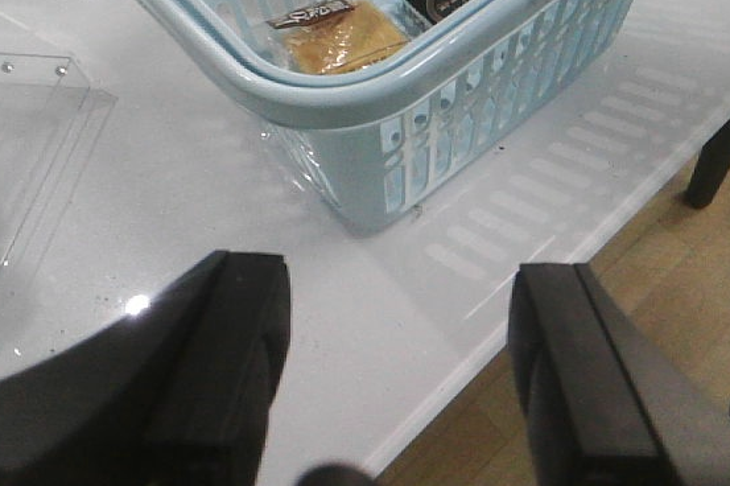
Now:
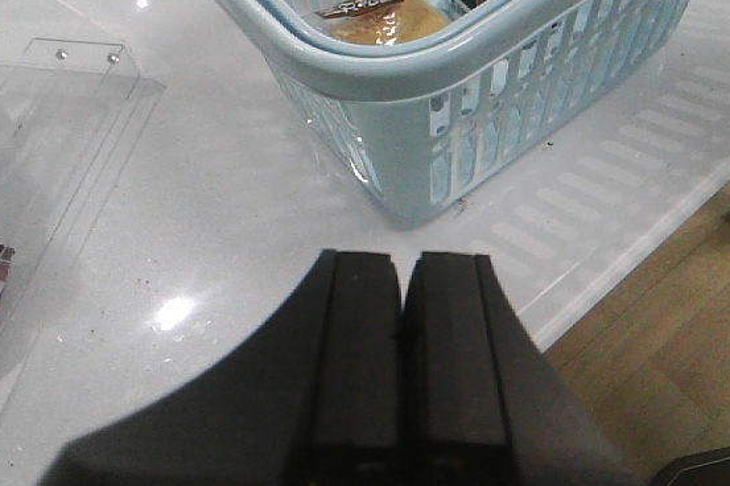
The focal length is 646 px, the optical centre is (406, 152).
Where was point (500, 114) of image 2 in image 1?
[452, 124]
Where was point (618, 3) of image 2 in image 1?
[560, 17]
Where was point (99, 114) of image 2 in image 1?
[50, 128]
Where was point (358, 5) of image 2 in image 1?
[309, 15]
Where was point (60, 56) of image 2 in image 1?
[6, 69]
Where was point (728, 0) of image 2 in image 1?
[668, 1]
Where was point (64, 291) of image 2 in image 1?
[21, 311]
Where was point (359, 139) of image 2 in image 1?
[314, 157]
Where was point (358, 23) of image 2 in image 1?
[310, 32]
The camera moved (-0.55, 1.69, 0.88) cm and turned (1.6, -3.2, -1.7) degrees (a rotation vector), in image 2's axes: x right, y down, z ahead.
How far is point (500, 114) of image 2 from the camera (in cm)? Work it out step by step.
Match in image 1: (452, 124)
Lens distortion: small
Corrected for the turn = (452, 124) rotated by (-1.6, 3.2, 1.7) degrees = (489, 144)
Shift in y = 144 - 114 = 30 px
Pixels from centre = 144 - 152 = -8 px
Depth = (focal length * move down - pixels from centre * move ahead) / shift = (646 * 1.69 - (-8) * 0.88) / 30 = (1091.74 - (-7.04)) / 30 = 1098.78 / 30 = 36.6 cm
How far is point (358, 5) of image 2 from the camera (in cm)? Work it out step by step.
Match in image 1: (309, 15)
Lens distortion: small
Corrected for the turn = (309, 15) rotated by (-1.6, 3.2, 1.7) degrees = (350, 32)
Shift in y = 32 - 5 = 27 px
Pixels from centre = 32 - 152 = -120 px
Depth = (focal length * move down - pixels from centre * move ahead) / shift = (646 * 1.69 - (-120) * 0.88) / 27 = (1091.74 - (-105.6)) / 27 = 1197.34 / 27 = 44.3 cm
